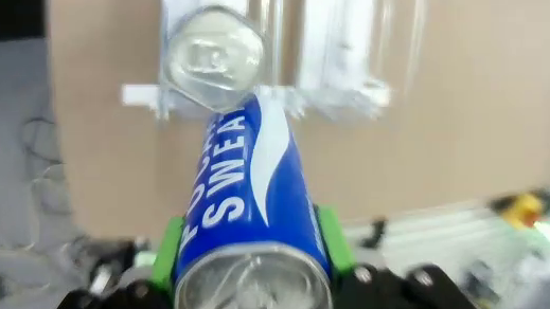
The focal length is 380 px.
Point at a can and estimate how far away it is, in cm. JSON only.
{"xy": [251, 266], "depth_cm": 10.6}
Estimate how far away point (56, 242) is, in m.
1.355
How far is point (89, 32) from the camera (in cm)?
29.9
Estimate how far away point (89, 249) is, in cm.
138.5
